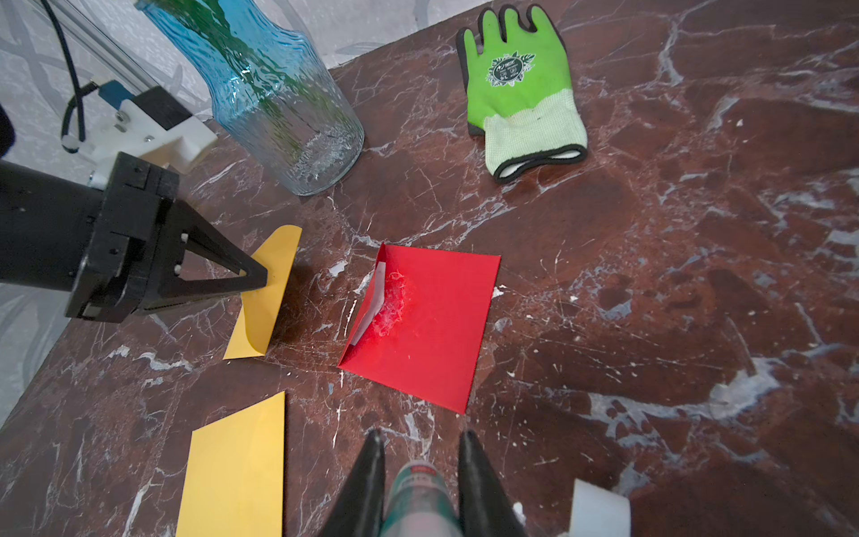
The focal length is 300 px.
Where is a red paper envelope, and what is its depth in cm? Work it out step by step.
Position in the image: (413, 347)
Edge pixels: (401, 390), (436, 250)
Span in the image = sqrt((436 - 401)**2 + (390 - 250)**2) = 144 px
Real span ~ 10.8 cm
Depth = focal length * real span / span in the image = 300 * 10.8 / 144 = 22.5 cm
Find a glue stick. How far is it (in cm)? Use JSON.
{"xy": [418, 513], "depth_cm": 6.4}
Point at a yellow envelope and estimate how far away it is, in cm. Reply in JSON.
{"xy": [275, 254], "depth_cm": 27.3}
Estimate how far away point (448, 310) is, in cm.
23.0
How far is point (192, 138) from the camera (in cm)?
22.4
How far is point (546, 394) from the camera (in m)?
0.182
